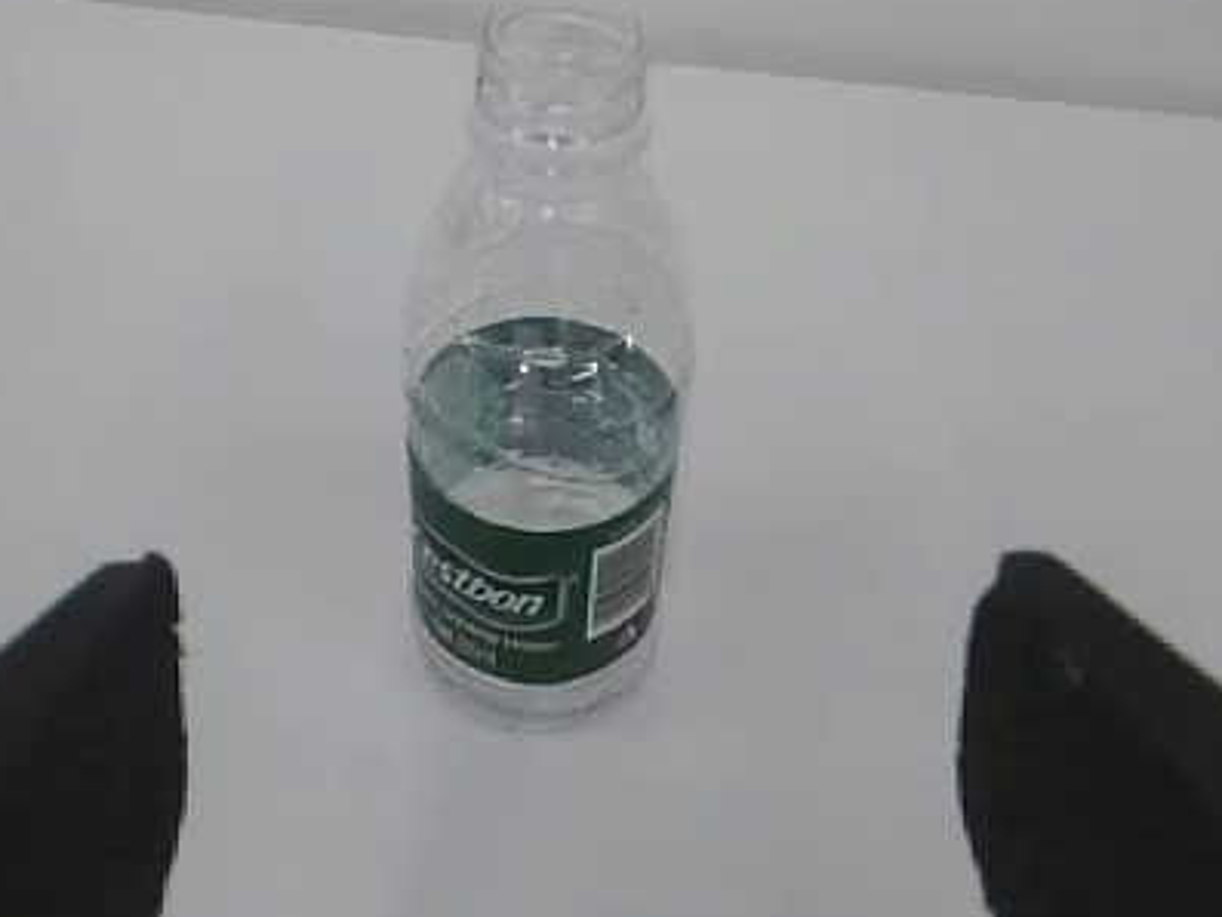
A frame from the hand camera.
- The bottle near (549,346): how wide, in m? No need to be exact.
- 0.06 meters
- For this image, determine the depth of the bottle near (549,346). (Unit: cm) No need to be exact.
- 28 centimeters
